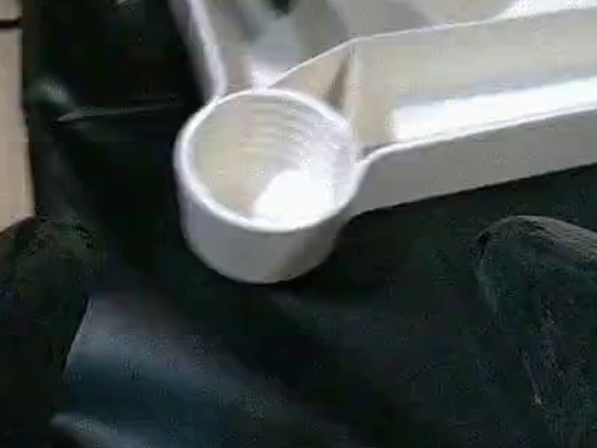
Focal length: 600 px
1. What is the distance between the camera and pixel 58,439?
Roughly 6.5 inches
2. Distance from pixel 58,439 to pixel 576,312?
Roughly 5.7 inches
3. Please tell me whether pixel 576,312 or pixel 311,83 is farther from the camera.
Pixel 311,83
4. What's the camera depth reading for pixel 349,89?
Roughly 8.9 inches
5. What distance is there between pixel 278,26 and pixel 349,89?
Roughly 2.9 inches
6. Give me the depth of pixel 278,26.
Roughly 11.0 inches
7. How far back from the lens is pixel 520,290?
Roughly 3.5 inches
